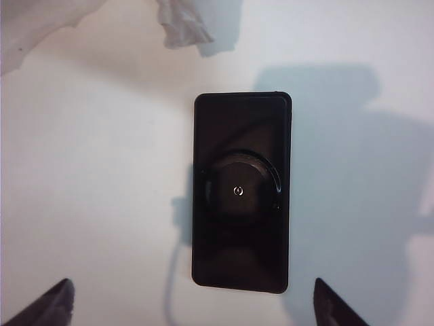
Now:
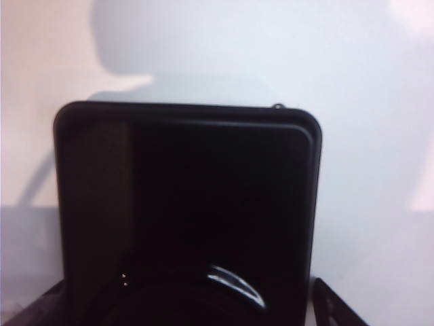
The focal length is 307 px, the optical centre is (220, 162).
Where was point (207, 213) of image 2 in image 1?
[250, 130]
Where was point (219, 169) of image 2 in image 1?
[254, 113]
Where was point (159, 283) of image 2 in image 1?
[232, 156]
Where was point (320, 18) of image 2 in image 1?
[293, 61]
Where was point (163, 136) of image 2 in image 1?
[235, 102]
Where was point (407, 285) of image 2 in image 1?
[343, 173]
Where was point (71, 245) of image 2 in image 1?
[200, 145]
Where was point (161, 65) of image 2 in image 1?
[233, 82]
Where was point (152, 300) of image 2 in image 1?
[229, 162]
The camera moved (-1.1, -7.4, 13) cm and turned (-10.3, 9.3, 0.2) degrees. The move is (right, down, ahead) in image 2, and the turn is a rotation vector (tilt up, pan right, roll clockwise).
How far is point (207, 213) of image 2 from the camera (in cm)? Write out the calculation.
In image 1: (250, 130)
Lens distortion: small
With the camera's turn undone = (250, 130) rotated by (10.3, -9.3, -0.2) degrees = (200, 73)
Shift in y = 73 - 213 = -140 px
Pixels from centre = 73 - 162 = -89 px
Depth = (focal length * move down - pixels from centre * move ahead) / shift = (307 * (-7.4) - (-89) * 13) / (-140) = (-2271.8 - (-1157)) / (-140) = -1114.8 / (-140) = 8.0 cm
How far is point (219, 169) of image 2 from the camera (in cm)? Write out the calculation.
In image 1: (254, 113)
Lens distortion: small
With the camera's turn undone = (254, 113) rotated by (10.3, -9.3, -0.2) degrees = (204, 54)
Shift in y = 54 - 169 = -115 px
Pixels from centre = 54 - 162 = -108 px
Depth = (focal length * move down - pixels from centre * move ahead) / shift = (307 * (-7.4) - (-108) * 13) / (-115) = (-2271.8 - (-1404)) / (-115) = -867.8 / (-115) = 7.5 cm
